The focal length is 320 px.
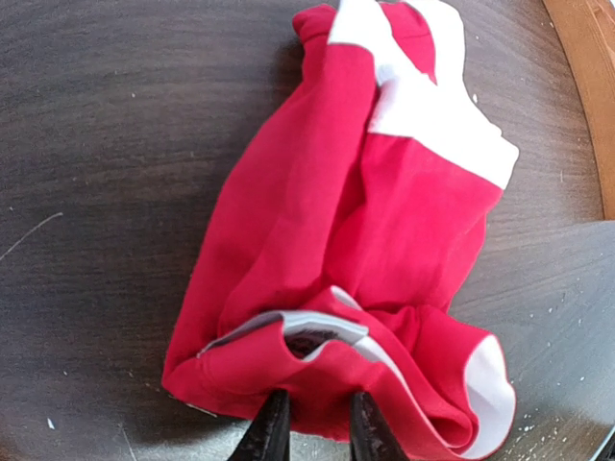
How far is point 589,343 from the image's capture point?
0.219 meters

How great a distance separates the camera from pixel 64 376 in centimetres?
8.2

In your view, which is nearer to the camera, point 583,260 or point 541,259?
point 541,259

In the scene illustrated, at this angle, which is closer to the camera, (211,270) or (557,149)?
(211,270)

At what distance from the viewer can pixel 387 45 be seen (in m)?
0.090

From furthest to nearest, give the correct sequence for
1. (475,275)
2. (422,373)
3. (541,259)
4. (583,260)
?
(583,260) > (541,259) > (475,275) > (422,373)

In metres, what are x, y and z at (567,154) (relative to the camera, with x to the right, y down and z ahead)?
(0.207, -0.071, 0.205)

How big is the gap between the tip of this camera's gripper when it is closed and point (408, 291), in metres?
0.050

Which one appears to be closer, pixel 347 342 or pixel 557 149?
pixel 347 342

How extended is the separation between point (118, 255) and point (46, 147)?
0.162ft

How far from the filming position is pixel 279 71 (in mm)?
117

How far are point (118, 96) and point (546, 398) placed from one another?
0.317 meters

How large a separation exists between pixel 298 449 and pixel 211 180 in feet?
0.361

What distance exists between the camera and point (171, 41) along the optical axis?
0.101 metres

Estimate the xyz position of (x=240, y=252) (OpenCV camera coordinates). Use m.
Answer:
(-0.021, 0.003, 0.089)

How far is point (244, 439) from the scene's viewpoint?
0.217 ft

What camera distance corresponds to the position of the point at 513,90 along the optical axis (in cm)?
17.7

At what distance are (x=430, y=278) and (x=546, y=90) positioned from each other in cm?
21.8

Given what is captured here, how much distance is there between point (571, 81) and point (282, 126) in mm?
323

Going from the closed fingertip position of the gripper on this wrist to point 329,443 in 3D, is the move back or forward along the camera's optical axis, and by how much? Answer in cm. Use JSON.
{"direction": "forward", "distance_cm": 2.4}

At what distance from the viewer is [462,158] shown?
0.111 m

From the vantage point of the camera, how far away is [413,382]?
88mm

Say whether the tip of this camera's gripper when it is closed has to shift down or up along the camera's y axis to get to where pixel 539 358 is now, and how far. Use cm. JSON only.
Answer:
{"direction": "down", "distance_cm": 3.1}

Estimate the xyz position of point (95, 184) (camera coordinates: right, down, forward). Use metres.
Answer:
(-0.075, -0.019, 0.091)

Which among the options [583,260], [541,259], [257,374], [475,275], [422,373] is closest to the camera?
[257,374]

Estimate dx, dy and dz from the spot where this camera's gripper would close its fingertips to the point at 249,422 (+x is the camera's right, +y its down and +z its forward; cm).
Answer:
(-2.6, 1.6, 1.3)

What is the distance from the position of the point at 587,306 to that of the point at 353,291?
10.31 inches
